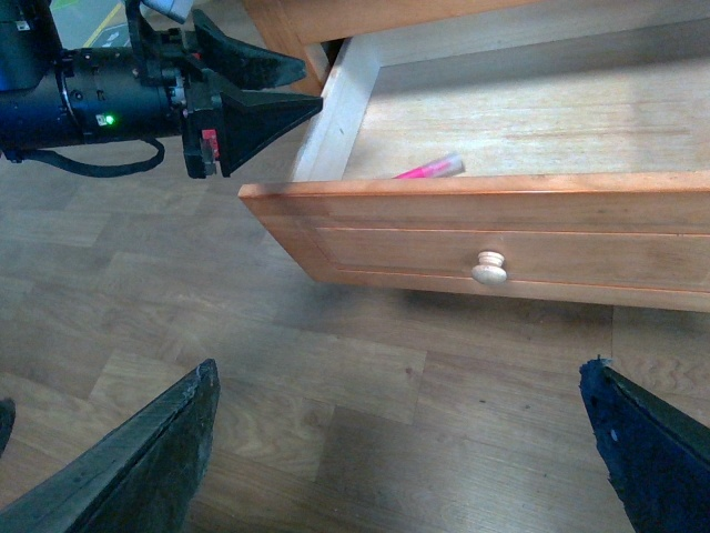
Question: Estimate the distance between the camera and the point at (163,325). Measure in mm. No need to be exact.
Answer: 875 mm

Question: Estimate the distance between the camera and the point at (599,382). Measure in mm. No need to be exact.
Answer: 91 mm

Question: Estimate the distance between the camera and the point at (405,509). Measure in mm. No need to be exact.
Answer: 568 mm

Question: Estimate the distance between the camera and the point at (304,49). Measure in mm. No need to be exact.
Answer: 419 mm

Question: Estimate the distance between the camera and the point at (215,303). Measure in mm. No need to be exact.
Answer: 858 mm

Question: Estimate the distance between the camera and the point at (134,443). Measure in mm. No need to be exact.
Answer: 73 mm

